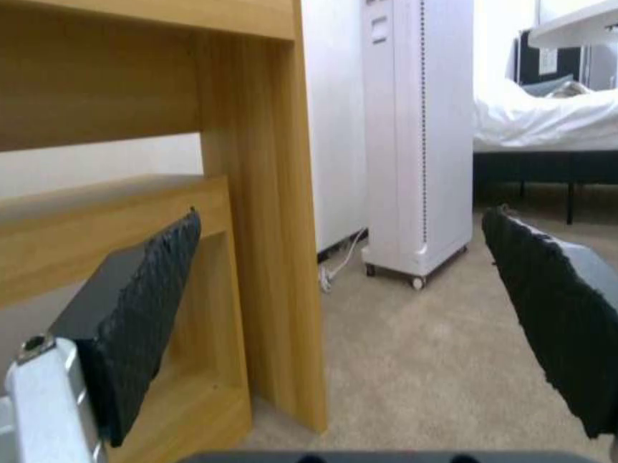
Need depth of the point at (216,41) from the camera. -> The point at (216,41) appears at a camera distance of 81.4 centimetres.
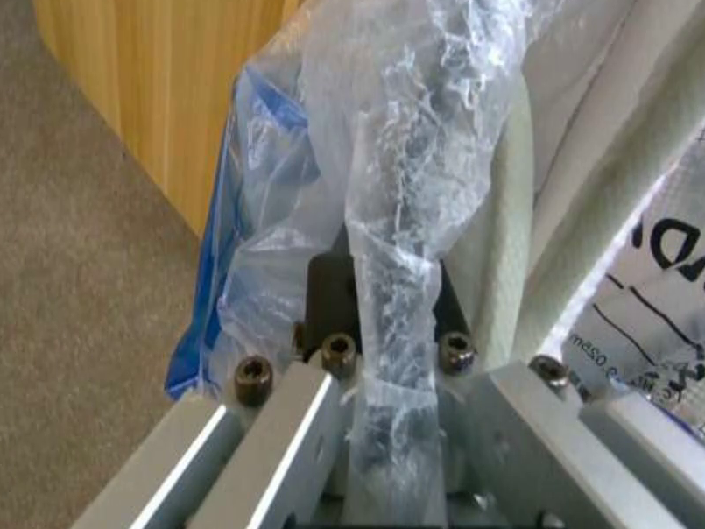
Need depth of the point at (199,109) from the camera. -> The point at (199,109) appears at a camera distance of 43.6 centimetres.
